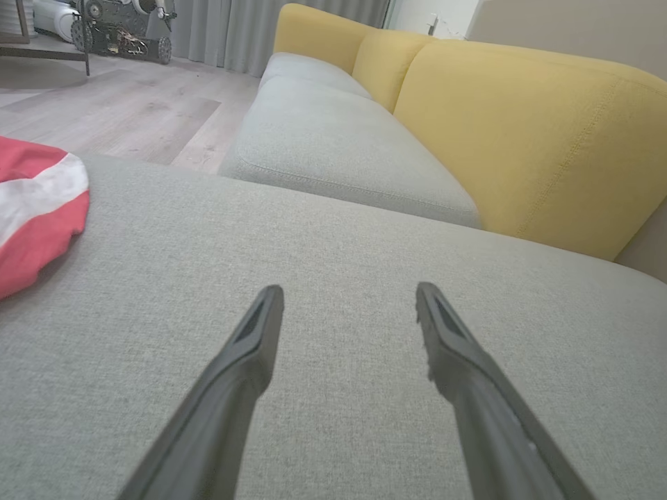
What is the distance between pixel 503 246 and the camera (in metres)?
0.47

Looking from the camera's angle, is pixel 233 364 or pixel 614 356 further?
pixel 614 356

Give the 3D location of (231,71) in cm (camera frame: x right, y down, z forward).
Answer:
(-96.3, -169.1, 330.1)

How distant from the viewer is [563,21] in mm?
1075

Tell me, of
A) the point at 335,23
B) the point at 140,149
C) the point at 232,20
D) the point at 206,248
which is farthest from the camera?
the point at 232,20

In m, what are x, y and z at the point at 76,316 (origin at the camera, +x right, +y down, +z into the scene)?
(-0.165, 0.042, 0.217)

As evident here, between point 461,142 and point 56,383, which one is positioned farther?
point 461,142

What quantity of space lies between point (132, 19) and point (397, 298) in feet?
11.06

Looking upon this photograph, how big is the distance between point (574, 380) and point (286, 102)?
0.96 m

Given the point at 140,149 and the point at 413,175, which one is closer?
the point at 413,175

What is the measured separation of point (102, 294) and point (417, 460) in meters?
0.23

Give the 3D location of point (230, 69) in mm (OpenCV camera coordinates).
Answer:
(-994, -1743, 3361)

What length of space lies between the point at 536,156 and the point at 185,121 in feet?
5.42

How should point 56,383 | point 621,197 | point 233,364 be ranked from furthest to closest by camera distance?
point 621,197, point 56,383, point 233,364

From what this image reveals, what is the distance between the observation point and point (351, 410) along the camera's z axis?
0.681 ft

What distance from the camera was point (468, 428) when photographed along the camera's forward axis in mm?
67

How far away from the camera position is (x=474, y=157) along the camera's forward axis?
875 mm

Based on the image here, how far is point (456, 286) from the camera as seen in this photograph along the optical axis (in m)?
0.34

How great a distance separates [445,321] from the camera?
0.276 ft

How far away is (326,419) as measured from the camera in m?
0.20

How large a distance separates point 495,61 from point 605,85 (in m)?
0.38

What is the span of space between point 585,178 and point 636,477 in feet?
1.88

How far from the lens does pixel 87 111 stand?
1536mm
